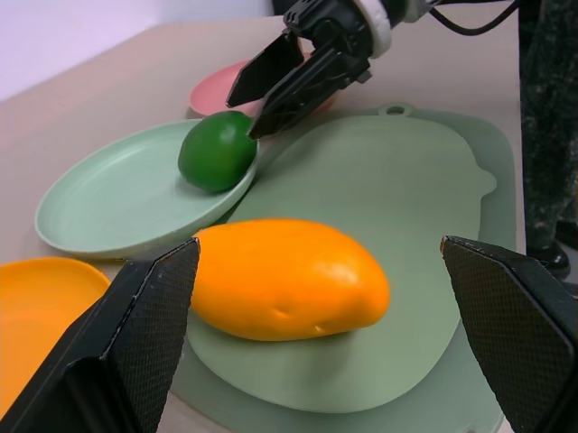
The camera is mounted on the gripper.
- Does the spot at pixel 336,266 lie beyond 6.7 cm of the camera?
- Yes
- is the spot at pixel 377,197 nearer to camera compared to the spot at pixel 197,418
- No
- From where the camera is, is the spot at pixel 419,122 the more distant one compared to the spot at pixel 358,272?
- Yes
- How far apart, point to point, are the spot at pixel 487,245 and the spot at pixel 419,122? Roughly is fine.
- 27 cm
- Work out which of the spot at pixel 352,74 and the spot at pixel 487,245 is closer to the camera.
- The spot at pixel 487,245
